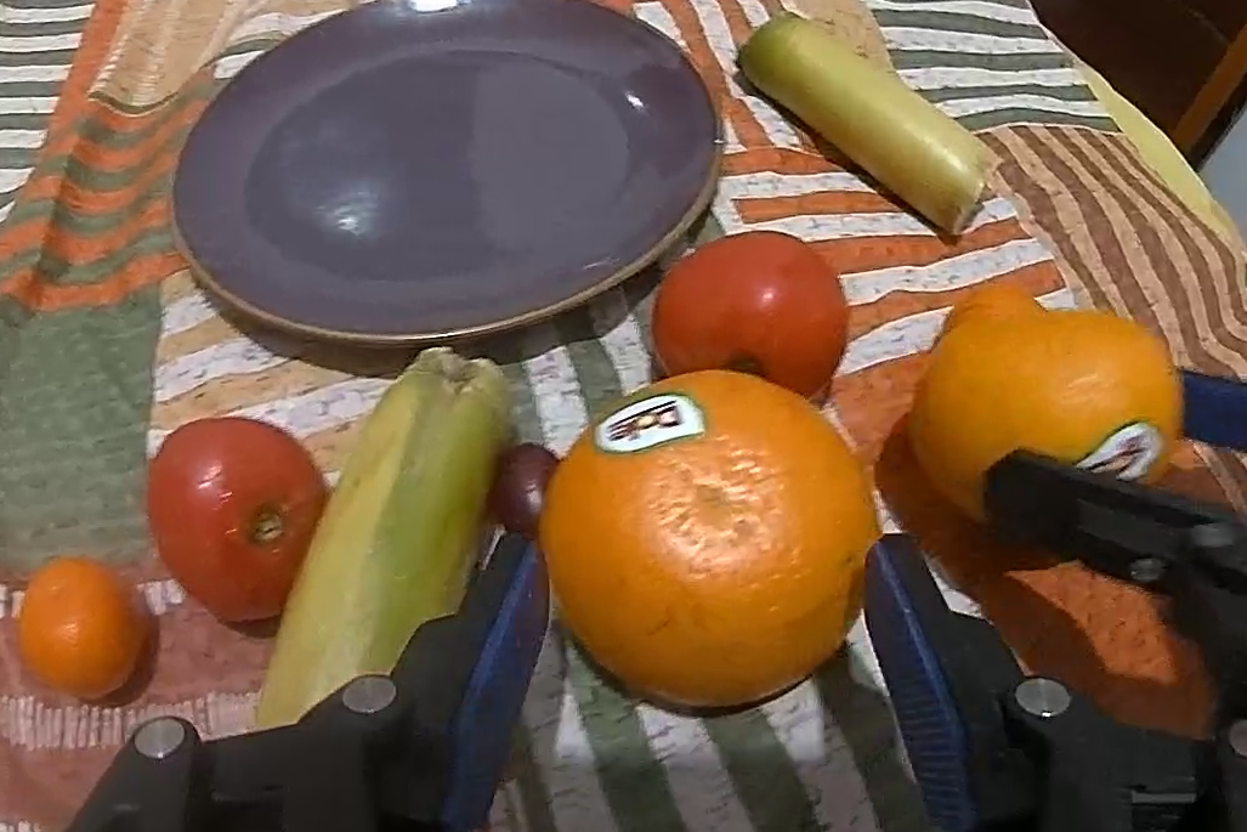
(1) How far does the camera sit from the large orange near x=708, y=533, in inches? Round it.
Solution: 5 inches, roughly.
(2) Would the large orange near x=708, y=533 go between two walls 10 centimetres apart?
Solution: yes
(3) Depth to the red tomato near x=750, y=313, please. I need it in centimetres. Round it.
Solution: 17 centimetres, roughly.
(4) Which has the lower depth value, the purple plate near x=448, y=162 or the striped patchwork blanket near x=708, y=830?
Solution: The striped patchwork blanket is the nearer one.
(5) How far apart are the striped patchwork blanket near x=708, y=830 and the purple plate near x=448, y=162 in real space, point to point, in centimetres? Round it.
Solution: I'd say 21 centimetres.
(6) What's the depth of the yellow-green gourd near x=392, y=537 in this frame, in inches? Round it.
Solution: Roughly 5 inches.
